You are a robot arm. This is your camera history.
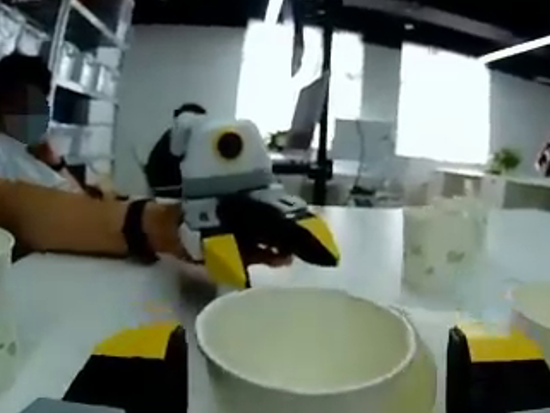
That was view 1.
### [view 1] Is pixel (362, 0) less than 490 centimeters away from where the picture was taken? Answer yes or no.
Yes.

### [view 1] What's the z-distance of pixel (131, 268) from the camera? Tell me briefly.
From where the picture was taken, pixel (131, 268) is about 38 centimeters away.

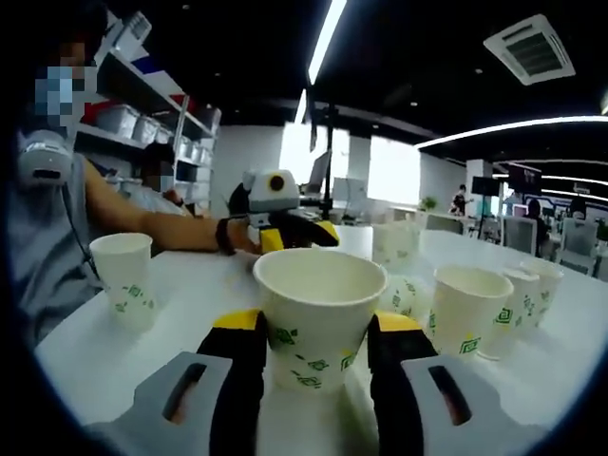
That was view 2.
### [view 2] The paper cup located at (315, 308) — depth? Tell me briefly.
The distance from the camera to the paper cup located at (315, 308) is 7 centimeters.

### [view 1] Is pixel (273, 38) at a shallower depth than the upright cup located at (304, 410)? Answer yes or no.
No.

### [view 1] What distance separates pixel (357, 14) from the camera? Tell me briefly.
The distance from the camera to pixel (357, 14) is 410 centimeters.

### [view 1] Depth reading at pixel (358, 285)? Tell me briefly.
Along the camera's viewing axis, pixel (358, 285) is 38 centimeters out.

